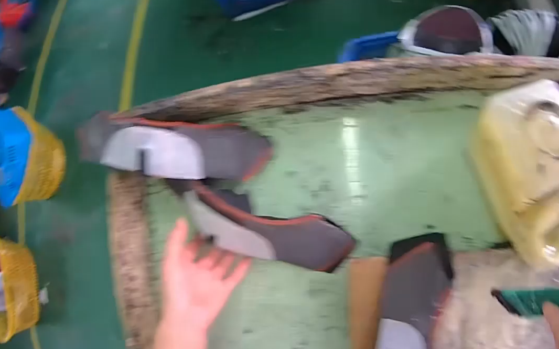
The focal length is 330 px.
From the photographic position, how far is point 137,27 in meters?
1.463

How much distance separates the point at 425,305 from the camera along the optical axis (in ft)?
1.065

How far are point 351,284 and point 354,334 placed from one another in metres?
0.067

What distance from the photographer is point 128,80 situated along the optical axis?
4.875ft

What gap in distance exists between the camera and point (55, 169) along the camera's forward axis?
1.398 meters

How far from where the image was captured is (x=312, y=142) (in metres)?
0.440

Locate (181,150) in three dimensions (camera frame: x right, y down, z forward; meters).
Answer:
(-0.127, -0.032, 0.409)

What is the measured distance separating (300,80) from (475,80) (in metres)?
0.235

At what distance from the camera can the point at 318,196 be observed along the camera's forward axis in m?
0.428

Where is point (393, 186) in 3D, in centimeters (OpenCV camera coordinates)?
(14.7, 1.5, 40.7)

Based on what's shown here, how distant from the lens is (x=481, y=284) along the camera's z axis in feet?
1.054

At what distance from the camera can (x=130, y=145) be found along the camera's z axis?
1.316 ft

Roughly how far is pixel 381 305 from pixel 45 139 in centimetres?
175.3

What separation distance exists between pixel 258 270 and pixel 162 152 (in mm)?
201

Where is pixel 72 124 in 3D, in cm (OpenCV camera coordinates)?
(-105.9, -26.4, 139.5)

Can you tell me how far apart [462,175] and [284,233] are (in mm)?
248

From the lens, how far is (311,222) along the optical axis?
0.376 m

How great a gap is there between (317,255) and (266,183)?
11.8 centimetres
